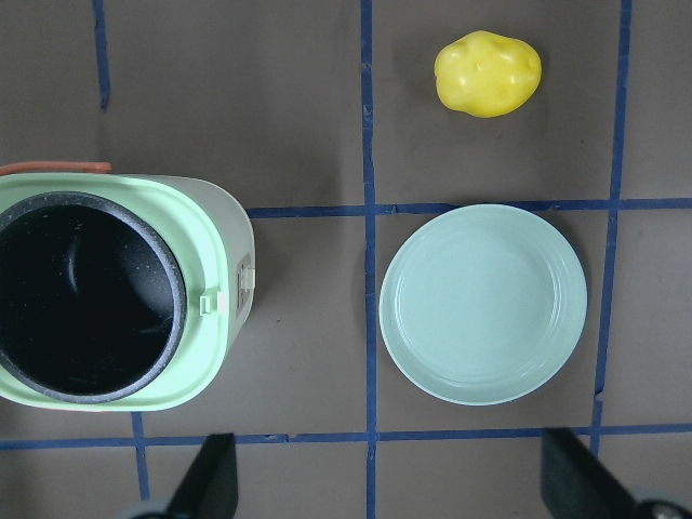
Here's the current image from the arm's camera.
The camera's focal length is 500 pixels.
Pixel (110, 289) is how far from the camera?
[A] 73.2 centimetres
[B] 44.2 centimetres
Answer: B
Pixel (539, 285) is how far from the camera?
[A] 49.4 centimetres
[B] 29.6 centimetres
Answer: A
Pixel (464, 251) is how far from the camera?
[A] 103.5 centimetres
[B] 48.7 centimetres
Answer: B
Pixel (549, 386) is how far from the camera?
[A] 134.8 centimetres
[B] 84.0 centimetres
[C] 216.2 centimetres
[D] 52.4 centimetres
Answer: D
